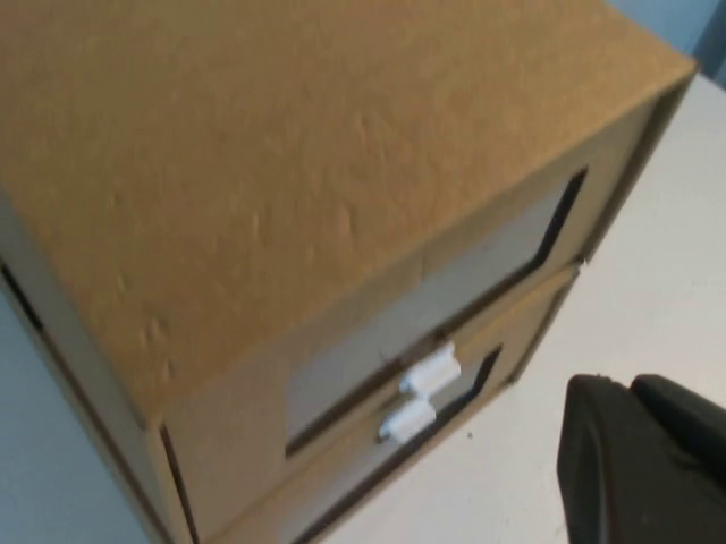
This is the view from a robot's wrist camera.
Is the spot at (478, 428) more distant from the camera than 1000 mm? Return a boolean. False
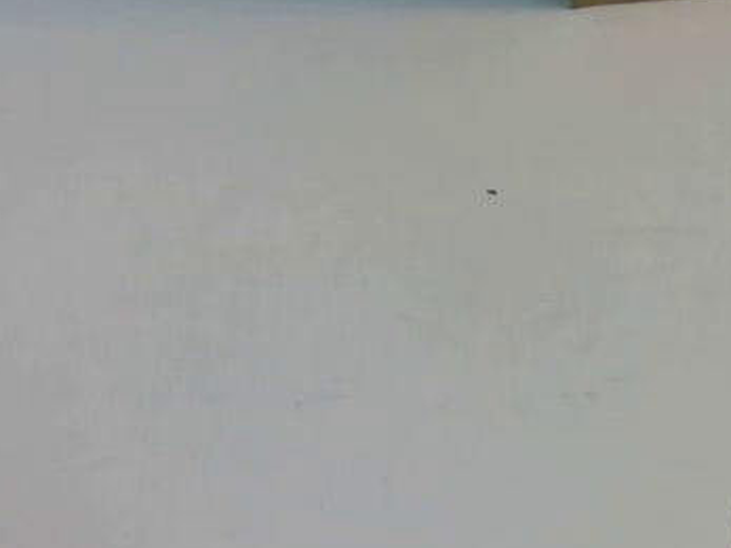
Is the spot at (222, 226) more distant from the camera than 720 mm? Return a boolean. False
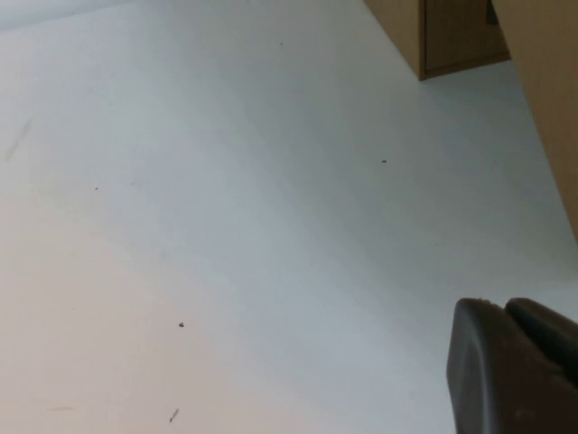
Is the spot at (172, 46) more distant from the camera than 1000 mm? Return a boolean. False
